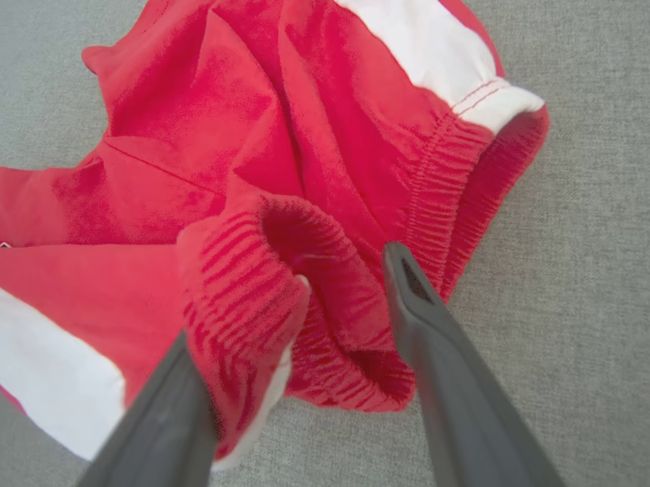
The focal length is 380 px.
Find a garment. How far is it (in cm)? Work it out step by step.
Position in the image: (323, 132)
Edge pixels: (44, 429), (465, 7)
Span in the image = √((465 − 44)² + (429 − 7)²) = 596 px
True span ≈ 22.7 cm
Depth = focal length × true span / span in the image = 380 × 22.7 / 596 = 14.5 cm
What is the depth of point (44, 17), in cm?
29.1
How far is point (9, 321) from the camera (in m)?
0.151
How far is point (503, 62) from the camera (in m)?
0.151
